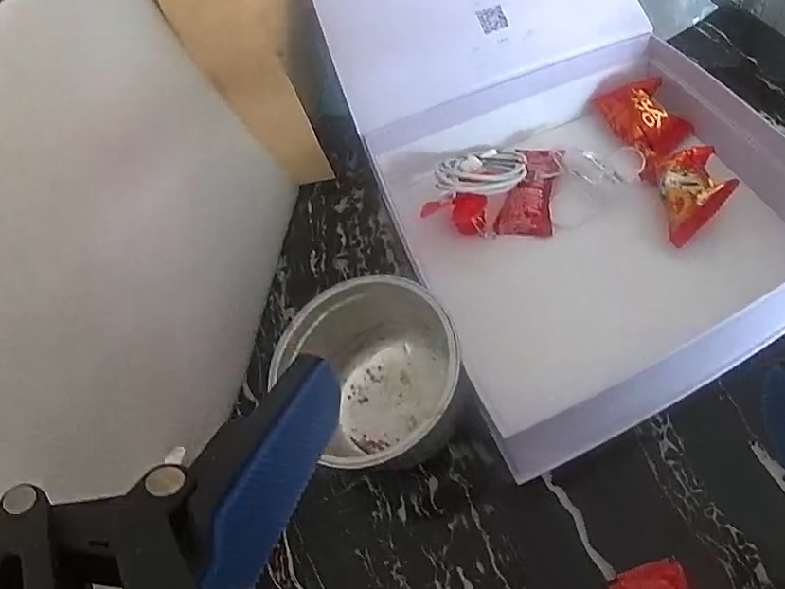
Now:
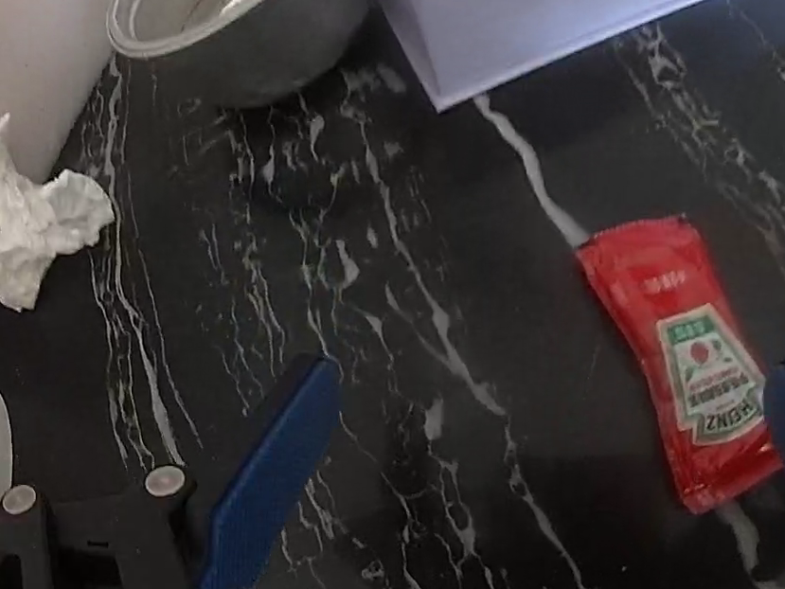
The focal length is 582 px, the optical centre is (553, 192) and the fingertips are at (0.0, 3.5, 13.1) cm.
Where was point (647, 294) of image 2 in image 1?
out of view
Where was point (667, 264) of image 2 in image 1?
out of view
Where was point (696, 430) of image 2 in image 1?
out of view
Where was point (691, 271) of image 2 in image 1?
out of view
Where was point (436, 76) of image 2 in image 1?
[516, 466]
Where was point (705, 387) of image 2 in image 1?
out of view
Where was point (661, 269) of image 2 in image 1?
out of view
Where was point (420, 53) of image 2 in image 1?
[507, 454]
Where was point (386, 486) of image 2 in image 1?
out of view
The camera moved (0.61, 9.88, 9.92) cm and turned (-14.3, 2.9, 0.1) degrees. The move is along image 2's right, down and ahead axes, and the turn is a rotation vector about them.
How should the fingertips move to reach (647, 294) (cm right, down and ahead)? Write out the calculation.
Match in image 1: out of view, so can't triangulate
Depth by eye ≈ 14.1 cm
Right of the camera = (x − centre x) × depth / focal length = (647 − 553) × 14.1 / 582 = 2.3 cm
Down from the camera = (y − centre y) × depth / focal length = (294 − 192) × 14.1 / 582 = 2.5 cm
From the fingertips = (right, down, depth) − fingertips = (2.3, 2.5, 14.1) − (0.0, 3.5, 13.1) = (2.3, -1.0, 1.0) cm
Between the fingers? maybe
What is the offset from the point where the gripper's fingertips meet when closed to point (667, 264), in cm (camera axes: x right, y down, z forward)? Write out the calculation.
Match in image 1: out of view, so can't triangulate
Depth by eye ≈ 14.7 cm
Right of the camera = (x − centre x) × depth / focal length = (667 − 553) × 14.7 / 582 = 2.9 cm
Down from the camera = (y − centre y) × depth / focal length = (264 − 192) × 14.7 / 582 = 1.8 cm
From the fingertips = (right, down, depth) − fingertips = (2.9, 1.8, 14.7) − (0.0, 3.5, 13.1) = (2.9, -1.7, 1.6) cm
Between the fingers? no
